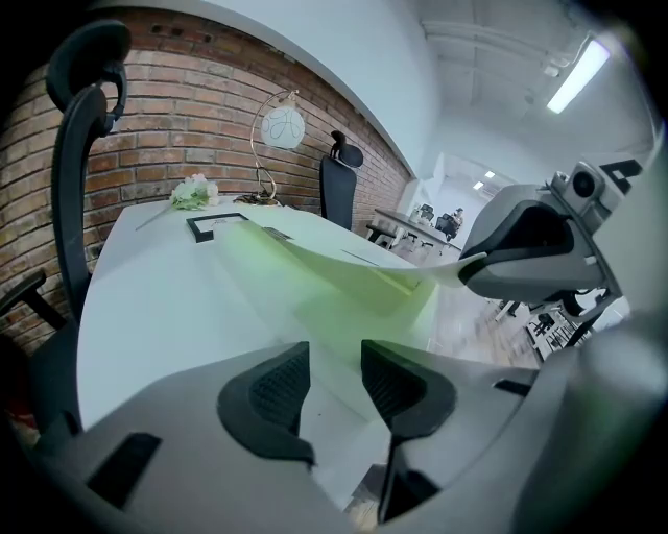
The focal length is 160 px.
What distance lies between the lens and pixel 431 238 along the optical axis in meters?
1.343

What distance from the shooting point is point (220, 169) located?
504mm

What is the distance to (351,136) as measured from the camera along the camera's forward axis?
94.3 cm

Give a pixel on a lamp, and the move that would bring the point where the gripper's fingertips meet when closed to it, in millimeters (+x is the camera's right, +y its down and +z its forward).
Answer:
(282, 128), offset (-149, -433, 229)

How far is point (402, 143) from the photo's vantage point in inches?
50.68

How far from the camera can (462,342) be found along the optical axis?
50.16 inches

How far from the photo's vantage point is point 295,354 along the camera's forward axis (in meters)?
0.080

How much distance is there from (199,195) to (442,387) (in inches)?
24.36

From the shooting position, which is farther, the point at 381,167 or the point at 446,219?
the point at 446,219

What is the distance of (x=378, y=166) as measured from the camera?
1443 millimetres

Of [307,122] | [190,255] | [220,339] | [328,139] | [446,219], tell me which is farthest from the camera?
[446,219]

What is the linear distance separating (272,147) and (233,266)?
27.75 inches

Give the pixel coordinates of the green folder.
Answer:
(313, 256)

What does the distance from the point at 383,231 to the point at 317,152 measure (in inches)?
27.92

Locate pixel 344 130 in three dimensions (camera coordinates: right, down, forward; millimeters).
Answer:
(76, -926, 875)

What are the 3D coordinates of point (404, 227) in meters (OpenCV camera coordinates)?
(0.706, -0.390, 1.475)

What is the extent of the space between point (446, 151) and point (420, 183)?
72.0 cm

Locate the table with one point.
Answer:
(157, 302)

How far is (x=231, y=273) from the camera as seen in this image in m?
0.212
